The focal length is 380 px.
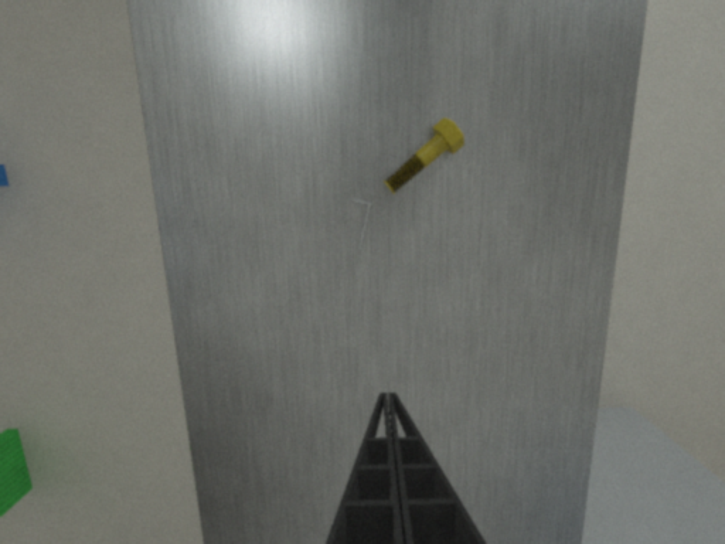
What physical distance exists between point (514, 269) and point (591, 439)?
256 millimetres

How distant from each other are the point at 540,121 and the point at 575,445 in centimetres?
40.8

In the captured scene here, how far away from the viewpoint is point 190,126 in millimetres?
411

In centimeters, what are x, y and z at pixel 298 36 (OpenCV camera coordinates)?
(-6.7, -24.4, 39.2)

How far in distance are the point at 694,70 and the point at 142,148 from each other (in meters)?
1.765

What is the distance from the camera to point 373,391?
480 millimetres

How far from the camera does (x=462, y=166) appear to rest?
16.54 inches

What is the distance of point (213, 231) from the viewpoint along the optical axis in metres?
0.436

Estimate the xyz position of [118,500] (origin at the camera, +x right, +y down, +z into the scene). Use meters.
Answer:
(-0.984, 0.921, 1.528)

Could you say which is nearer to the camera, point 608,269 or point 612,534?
point 608,269

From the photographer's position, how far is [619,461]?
115.6 centimetres

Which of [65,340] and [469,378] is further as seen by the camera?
[65,340]

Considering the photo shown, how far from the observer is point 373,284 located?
44.9 cm

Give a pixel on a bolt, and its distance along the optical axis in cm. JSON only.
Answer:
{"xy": [428, 153], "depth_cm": 39.3}

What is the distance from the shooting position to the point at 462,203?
1.407 feet

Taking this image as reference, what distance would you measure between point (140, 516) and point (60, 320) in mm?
858

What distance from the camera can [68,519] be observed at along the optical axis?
1548mm

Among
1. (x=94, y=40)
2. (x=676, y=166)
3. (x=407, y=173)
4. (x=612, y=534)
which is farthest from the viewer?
(x=676, y=166)
